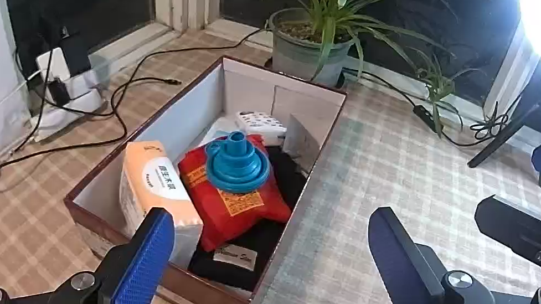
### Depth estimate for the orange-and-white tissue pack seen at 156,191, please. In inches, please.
10.6 in.

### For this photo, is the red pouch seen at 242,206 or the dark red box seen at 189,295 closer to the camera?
The dark red box is nearer the lens.

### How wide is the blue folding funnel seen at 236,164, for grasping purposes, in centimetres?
6.3 cm, roughly.

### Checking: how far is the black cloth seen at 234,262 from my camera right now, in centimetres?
The black cloth seen at 234,262 sits about 30.0 cm away.

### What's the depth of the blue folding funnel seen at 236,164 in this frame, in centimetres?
Somewhere near 31.0 cm.

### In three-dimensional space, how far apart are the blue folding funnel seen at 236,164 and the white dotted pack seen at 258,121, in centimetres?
14.2 cm

